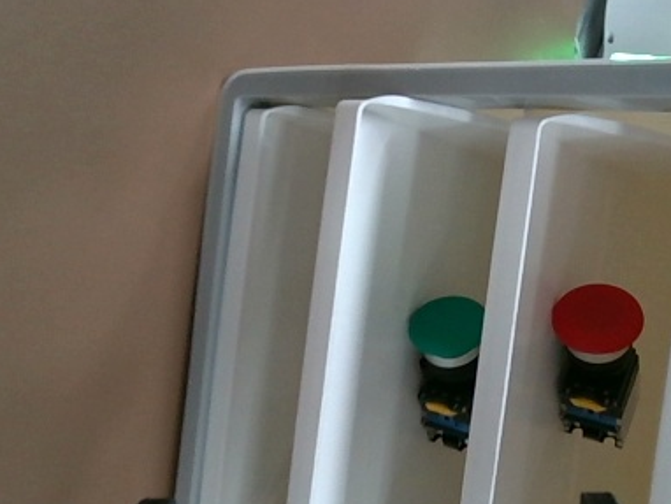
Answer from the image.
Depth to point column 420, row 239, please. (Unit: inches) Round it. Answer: ~12 inches
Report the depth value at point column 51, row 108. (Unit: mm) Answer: ~267 millimetres
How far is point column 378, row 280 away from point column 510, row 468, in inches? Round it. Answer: ~4 inches
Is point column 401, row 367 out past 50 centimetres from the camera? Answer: no
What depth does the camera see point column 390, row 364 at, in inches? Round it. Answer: ~12 inches
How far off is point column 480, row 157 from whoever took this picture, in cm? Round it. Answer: ~33 centimetres
